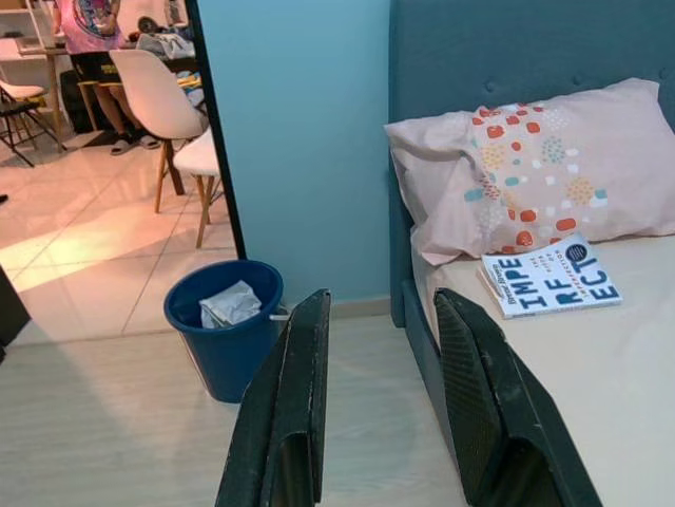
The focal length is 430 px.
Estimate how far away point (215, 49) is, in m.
0.945
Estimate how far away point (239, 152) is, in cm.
106.3
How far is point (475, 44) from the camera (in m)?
0.914
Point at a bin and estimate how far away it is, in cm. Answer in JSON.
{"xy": [228, 354], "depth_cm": 98.7}
